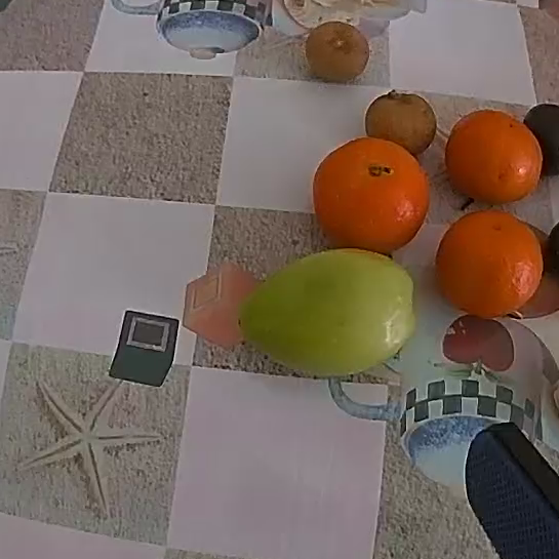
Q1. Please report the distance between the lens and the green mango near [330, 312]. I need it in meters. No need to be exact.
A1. 0.18 m

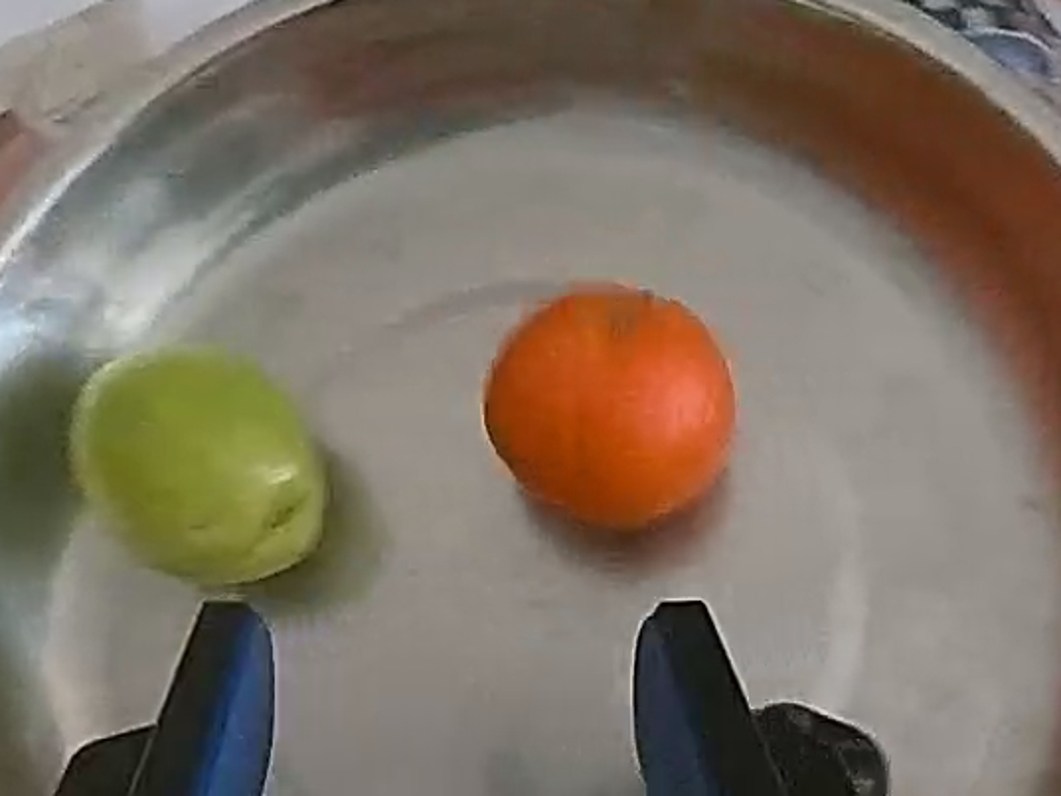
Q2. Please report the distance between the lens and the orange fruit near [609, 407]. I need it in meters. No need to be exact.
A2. 0.19 m

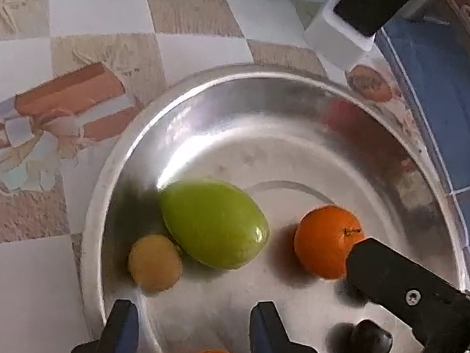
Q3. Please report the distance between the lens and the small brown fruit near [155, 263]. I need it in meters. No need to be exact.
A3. 0.17 m

